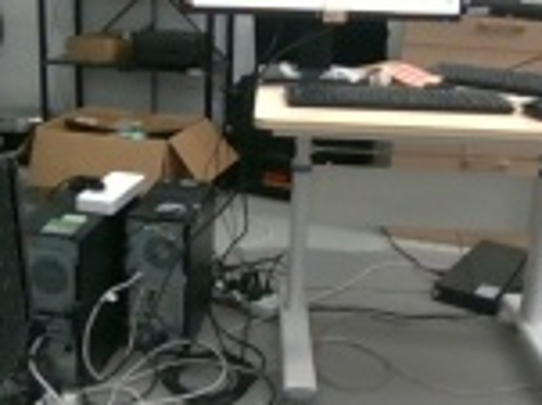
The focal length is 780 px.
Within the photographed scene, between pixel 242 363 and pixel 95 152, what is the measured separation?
1089 mm

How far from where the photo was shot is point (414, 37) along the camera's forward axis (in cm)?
247.4

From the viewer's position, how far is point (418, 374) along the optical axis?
6.120ft

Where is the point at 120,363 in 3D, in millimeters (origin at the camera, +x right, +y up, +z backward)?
(-347, -368, -1800)

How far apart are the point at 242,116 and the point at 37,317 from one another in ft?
4.757

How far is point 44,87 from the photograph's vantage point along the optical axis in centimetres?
313.5

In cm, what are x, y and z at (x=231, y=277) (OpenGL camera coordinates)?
(-11.4, -21.0, -221.9)

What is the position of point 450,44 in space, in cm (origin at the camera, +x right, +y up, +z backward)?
(56.2, 50.0, -245.7)

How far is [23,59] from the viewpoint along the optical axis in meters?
3.440

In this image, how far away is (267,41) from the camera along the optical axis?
3124 millimetres

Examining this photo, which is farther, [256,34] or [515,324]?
[256,34]

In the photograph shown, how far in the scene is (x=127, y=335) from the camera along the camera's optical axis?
1.810 metres

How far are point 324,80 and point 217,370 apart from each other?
703 millimetres

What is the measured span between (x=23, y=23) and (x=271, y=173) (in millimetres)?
1372

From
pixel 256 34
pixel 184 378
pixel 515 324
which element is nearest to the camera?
pixel 184 378

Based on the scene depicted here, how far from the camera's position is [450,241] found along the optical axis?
8.872ft

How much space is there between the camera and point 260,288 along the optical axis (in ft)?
7.238

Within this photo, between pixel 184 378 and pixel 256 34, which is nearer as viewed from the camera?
pixel 184 378

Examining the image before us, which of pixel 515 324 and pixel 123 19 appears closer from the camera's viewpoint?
pixel 515 324

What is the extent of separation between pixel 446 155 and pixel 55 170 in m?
1.318

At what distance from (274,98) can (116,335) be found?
2.169 ft

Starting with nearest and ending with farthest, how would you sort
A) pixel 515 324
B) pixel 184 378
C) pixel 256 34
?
pixel 184 378
pixel 515 324
pixel 256 34

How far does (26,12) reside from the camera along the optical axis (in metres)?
3.394
